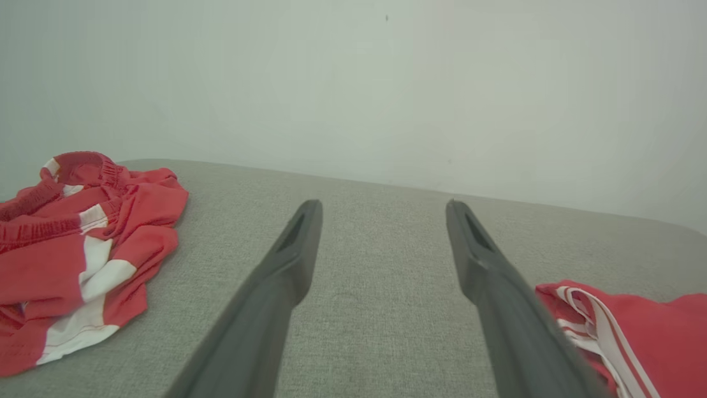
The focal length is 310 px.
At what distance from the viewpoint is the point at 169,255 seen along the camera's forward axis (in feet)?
0.91

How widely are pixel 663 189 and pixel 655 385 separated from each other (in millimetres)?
735

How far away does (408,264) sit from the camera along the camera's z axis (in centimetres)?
29.6

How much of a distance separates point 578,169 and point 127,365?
80.8 centimetres

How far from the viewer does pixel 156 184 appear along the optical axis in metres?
0.32

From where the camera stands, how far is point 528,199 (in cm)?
68.2

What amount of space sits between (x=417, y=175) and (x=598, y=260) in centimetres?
37.1

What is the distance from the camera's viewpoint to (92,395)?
0.590ft

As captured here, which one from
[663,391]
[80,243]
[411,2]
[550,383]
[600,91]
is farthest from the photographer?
[600,91]

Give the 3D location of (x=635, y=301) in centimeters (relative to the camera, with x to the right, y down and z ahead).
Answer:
(25.5, 9.3, 25.2)

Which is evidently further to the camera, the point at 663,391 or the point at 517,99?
the point at 517,99

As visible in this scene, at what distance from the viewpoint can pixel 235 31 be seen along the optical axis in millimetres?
540

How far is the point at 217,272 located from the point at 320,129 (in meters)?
0.41

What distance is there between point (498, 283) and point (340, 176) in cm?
59.6

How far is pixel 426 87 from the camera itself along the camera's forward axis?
0.58 metres

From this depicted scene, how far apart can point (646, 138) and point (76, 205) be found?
38.00 inches

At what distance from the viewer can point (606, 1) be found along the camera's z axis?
0.50m

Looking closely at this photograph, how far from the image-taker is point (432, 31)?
21.05 inches

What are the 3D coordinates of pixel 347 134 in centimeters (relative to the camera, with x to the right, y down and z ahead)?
(-0.9, -12.9, 61.8)

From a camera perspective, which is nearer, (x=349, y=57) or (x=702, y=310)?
(x=702, y=310)

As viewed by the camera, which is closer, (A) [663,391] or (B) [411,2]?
(A) [663,391]

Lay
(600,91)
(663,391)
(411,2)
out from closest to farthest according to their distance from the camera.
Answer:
(663,391), (411,2), (600,91)

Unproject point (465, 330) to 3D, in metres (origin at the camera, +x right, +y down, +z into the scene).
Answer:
(0.090, 0.105, 0.239)
